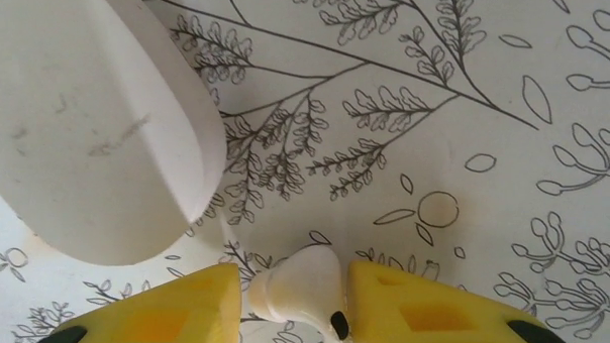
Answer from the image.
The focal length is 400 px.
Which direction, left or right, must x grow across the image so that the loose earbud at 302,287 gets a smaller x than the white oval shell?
left
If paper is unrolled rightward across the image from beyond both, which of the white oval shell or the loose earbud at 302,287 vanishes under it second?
the loose earbud
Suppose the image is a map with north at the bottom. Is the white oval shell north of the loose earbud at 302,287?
no
